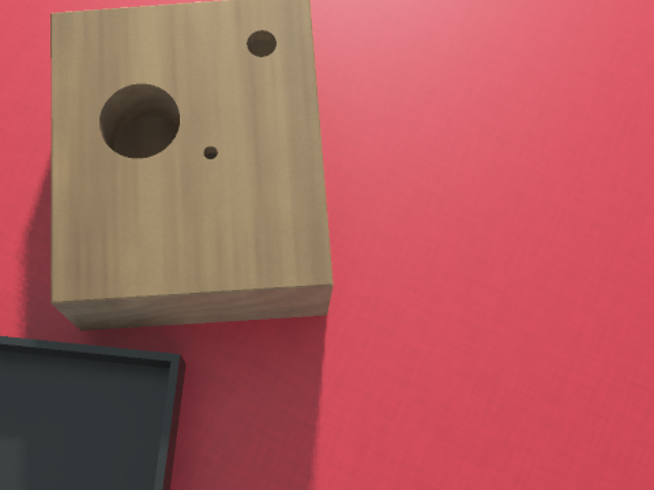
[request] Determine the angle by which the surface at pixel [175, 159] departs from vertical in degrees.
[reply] 90
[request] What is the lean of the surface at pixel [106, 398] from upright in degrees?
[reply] 90
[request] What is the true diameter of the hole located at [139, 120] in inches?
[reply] 1
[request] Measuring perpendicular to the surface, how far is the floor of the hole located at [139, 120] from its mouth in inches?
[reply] 1
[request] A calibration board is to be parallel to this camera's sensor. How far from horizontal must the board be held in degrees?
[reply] 18
